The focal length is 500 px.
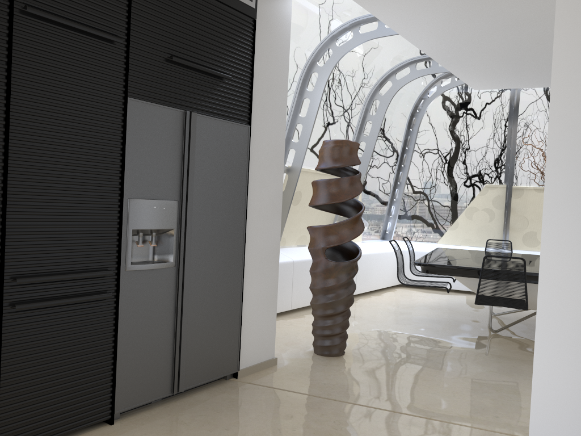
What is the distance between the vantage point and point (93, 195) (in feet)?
8.56

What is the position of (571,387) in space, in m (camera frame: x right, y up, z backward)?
(0.86, -0.52, -1.54)

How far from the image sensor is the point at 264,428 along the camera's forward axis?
9.27 ft

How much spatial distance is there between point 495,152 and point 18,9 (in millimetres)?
7147

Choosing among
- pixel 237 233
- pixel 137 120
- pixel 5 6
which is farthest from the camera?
pixel 237 233

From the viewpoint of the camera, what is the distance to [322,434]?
9.14 feet

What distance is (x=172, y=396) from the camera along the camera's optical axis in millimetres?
3218

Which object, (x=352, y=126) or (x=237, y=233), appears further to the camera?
(x=352, y=126)

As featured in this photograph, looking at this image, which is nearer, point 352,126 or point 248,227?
point 248,227

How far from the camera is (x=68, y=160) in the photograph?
2496 mm

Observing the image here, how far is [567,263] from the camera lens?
5.08 feet

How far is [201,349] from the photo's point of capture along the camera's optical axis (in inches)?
129

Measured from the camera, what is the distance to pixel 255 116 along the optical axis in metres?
3.61

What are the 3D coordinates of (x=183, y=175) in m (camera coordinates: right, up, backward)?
(-0.65, 0.26, -3.08)

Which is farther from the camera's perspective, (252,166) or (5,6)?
(252,166)

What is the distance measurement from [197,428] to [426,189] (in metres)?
6.52

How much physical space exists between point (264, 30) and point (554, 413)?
303 cm

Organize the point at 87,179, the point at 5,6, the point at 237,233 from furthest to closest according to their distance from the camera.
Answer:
the point at 237,233 > the point at 87,179 > the point at 5,6

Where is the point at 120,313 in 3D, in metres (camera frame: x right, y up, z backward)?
(-0.94, -0.53, -2.78)

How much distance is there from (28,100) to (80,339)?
120 centimetres

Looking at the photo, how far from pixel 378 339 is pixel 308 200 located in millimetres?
2258

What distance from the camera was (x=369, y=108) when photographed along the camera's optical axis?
6.96 m

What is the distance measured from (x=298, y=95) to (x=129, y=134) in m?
3.26
